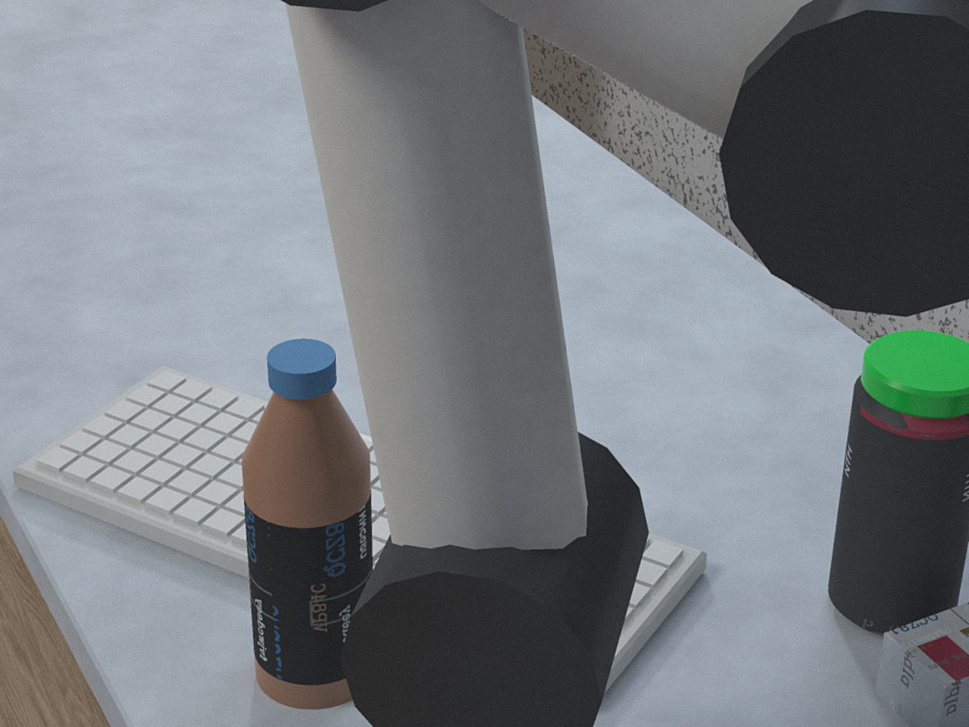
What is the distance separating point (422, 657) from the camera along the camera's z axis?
0.696 meters

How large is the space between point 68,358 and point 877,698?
540 mm

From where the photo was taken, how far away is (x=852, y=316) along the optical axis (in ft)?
5.304

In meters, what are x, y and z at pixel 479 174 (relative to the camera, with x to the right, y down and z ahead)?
(-0.002, -0.062, 0.621)

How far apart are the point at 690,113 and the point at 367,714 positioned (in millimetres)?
266

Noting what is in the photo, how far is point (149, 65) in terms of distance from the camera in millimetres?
1575

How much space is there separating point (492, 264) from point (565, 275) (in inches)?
25.15

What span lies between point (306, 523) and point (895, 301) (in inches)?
13.69

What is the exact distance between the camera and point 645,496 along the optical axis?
1054mm

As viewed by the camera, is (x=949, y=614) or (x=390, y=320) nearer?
(x=390, y=320)

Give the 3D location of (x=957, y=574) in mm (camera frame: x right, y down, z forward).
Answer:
(232, 104, 938)

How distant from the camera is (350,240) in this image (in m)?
0.642

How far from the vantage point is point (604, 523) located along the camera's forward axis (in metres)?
0.729

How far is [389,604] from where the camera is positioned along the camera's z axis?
2.255 feet

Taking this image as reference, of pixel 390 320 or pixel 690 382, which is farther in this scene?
pixel 690 382

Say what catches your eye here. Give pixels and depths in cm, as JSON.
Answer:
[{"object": "jar", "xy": [904, 483], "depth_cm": 89.8}]

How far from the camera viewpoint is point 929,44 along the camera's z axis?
0.535 meters

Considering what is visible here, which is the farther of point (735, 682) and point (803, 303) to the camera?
point (803, 303)
